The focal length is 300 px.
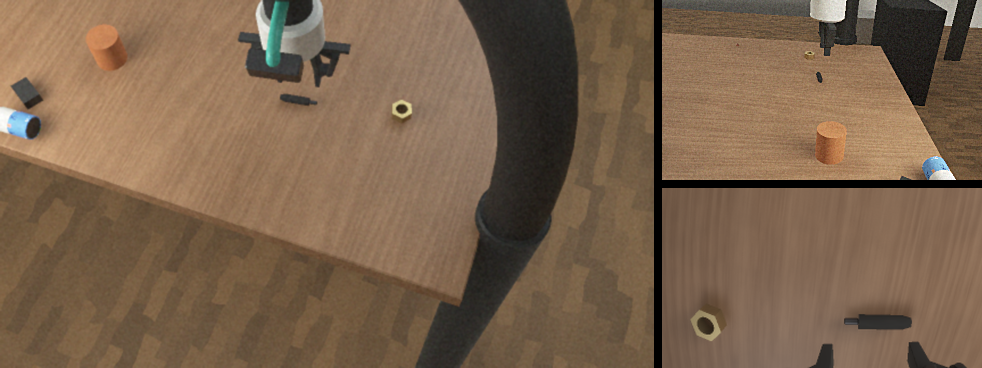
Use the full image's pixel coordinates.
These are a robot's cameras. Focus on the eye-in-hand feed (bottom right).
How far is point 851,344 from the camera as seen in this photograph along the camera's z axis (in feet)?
0.798

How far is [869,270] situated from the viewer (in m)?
0.221

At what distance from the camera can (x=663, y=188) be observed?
0.220m

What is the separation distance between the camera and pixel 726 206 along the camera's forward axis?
0.219 meters

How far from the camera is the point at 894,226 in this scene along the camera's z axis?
208mm

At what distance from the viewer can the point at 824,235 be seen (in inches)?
8.53

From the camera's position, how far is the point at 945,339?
0.764 feet
